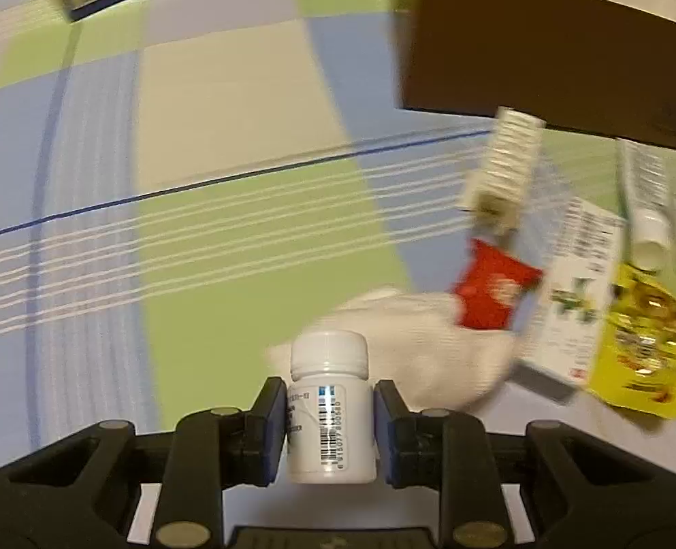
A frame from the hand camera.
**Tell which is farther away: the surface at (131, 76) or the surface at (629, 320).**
the surface at (131, 76)

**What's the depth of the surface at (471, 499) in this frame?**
2.8 inches

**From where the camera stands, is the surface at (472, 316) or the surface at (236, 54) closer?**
the surface at (472, 316)

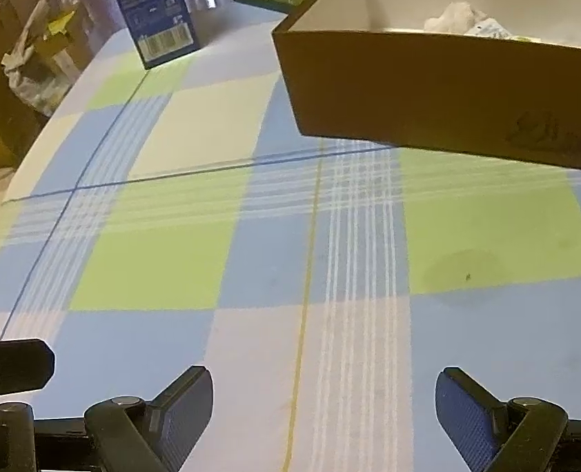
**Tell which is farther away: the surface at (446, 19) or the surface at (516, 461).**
the surface at (446, 19)

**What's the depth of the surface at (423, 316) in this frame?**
13.7 inches

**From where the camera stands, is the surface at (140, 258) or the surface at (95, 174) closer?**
the surface at (140, 258)

